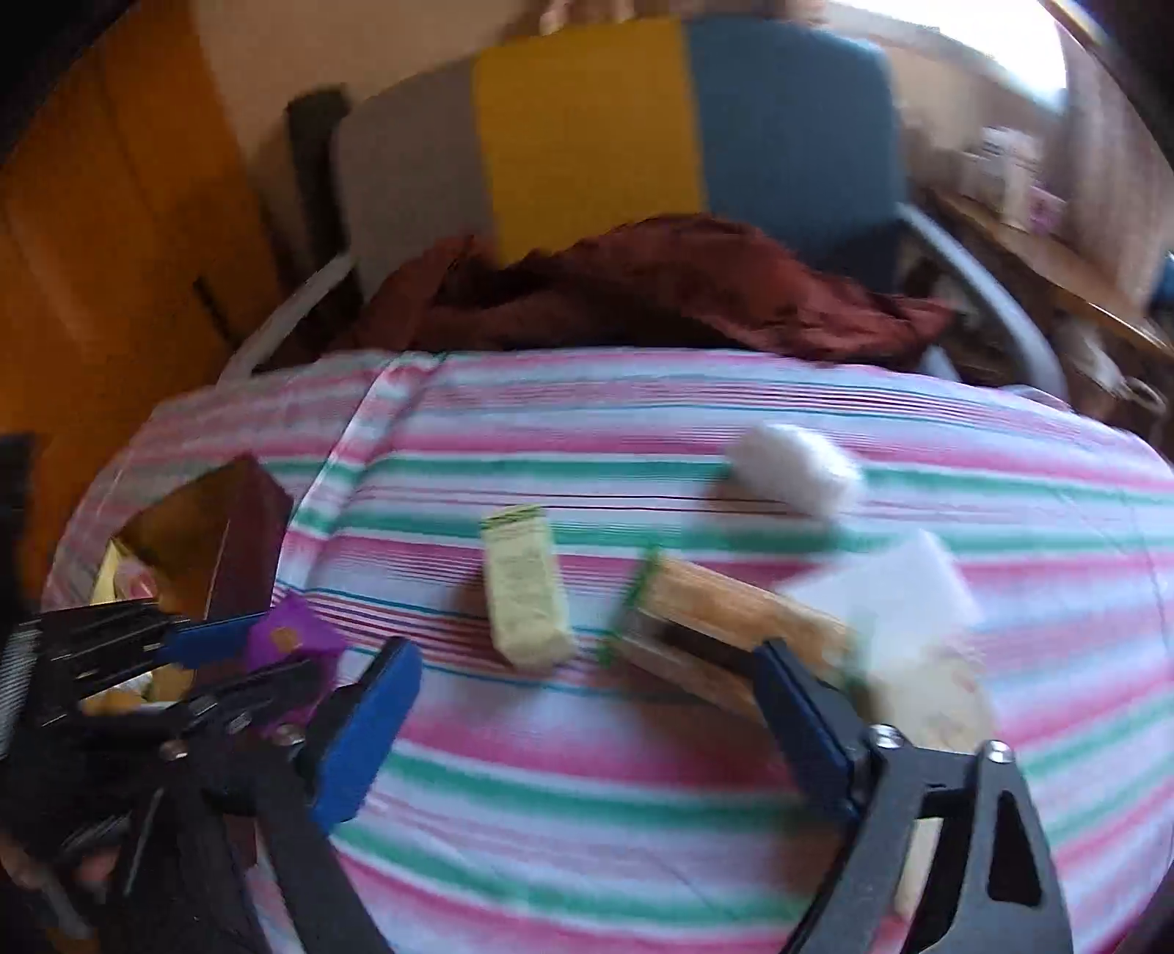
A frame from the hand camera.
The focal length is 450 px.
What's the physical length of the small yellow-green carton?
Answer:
Roughly 7.8 cm
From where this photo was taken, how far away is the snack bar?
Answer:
Roughly 17.3 cm
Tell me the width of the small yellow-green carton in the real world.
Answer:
Roughly 3.4 cm
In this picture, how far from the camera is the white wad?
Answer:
Roughly 20.6 cm
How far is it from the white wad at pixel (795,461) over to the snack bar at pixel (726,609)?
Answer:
Roughly 8.6 cm
